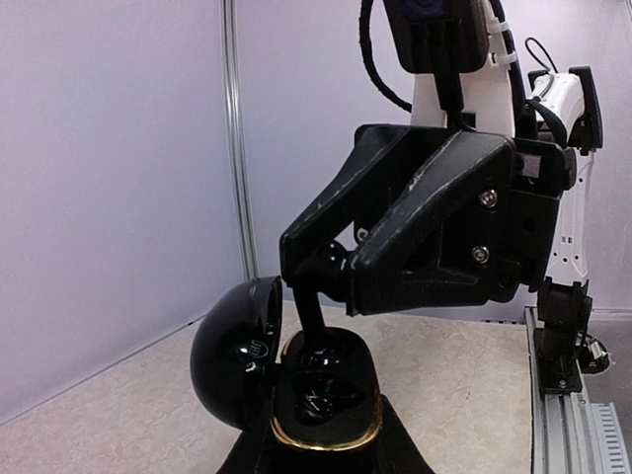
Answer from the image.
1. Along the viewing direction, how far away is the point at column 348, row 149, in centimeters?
Roughly 79.5 cm.
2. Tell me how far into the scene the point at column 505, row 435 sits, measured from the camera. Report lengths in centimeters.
Roughly 34.4 cm.
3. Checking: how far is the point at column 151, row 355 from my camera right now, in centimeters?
I'd estimate 62.0 cm.
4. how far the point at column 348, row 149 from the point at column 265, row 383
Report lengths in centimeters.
Looks like 76.2 cm.
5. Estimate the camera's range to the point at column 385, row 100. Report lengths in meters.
It's 0.724 m away.
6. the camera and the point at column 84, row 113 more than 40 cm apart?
yes
